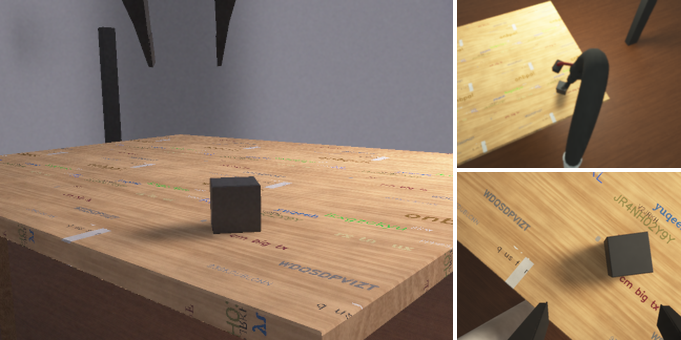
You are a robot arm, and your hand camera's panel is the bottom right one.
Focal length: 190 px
Left or right of the gripper: the cube?
a. left
b. right

b. right

Depth to the cube, please.
a. 40.6 cm
b. 24.6 cm

b. 24.6 cm

